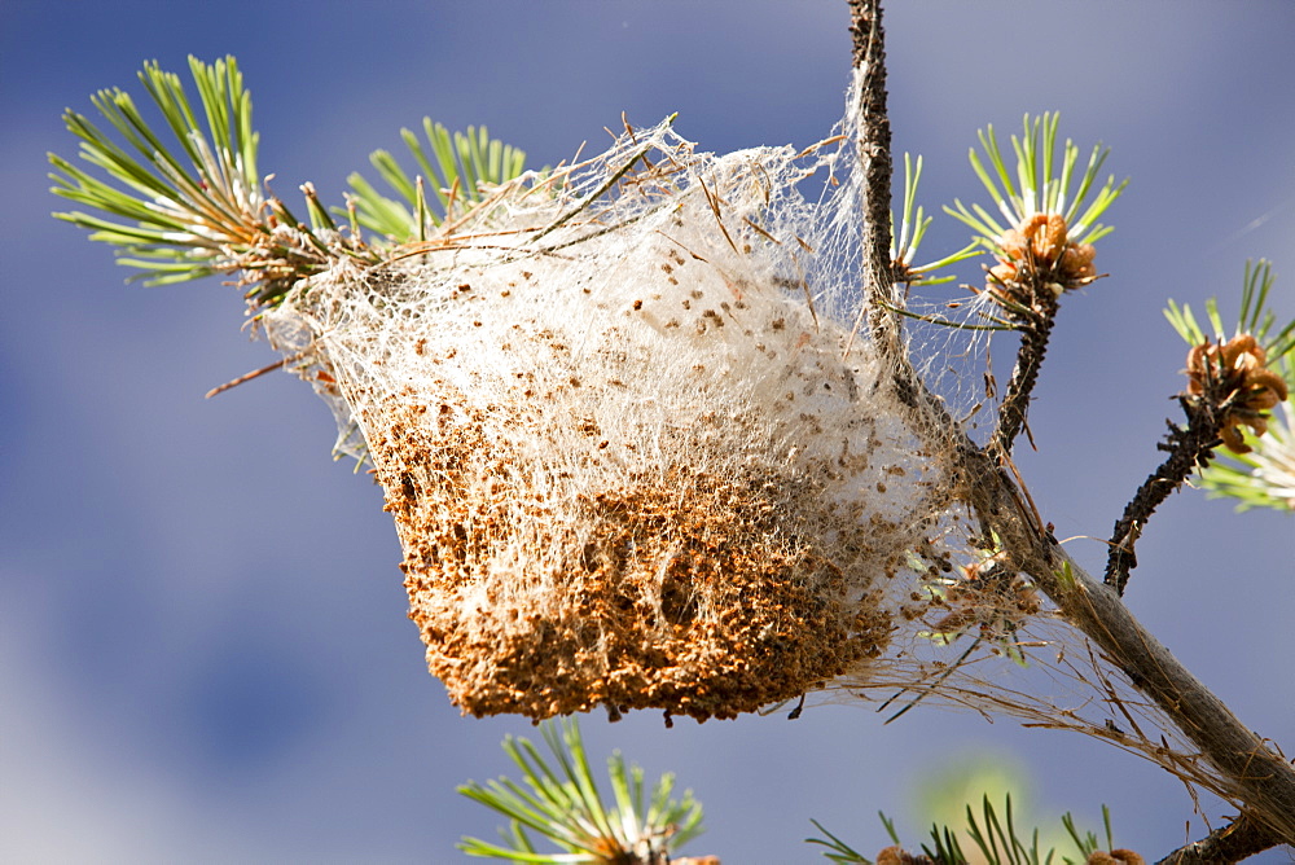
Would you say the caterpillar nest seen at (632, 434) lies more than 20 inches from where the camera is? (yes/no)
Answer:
No
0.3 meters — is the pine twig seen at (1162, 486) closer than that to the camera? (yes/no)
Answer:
No
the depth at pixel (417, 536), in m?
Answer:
That's 0.369 meters.
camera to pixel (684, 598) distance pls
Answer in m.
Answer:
Pixel (684, 598) sits about 0.353 meters away.
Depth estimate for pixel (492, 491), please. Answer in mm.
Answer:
Its depth is about 364 millimeters.
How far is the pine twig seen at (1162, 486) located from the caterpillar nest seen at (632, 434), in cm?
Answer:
Approximately 15.2 centimeters.
